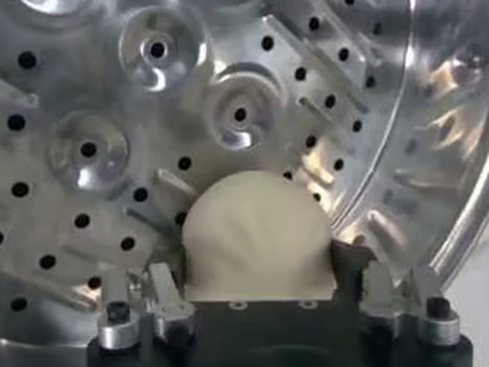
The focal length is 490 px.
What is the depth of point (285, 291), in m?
0.231
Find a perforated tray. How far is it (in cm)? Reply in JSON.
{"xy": [61, 86], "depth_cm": 19.7}
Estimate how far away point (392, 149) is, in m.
0.269
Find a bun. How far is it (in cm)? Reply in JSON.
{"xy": [255, 236], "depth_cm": 23.4}
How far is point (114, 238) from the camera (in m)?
0.224
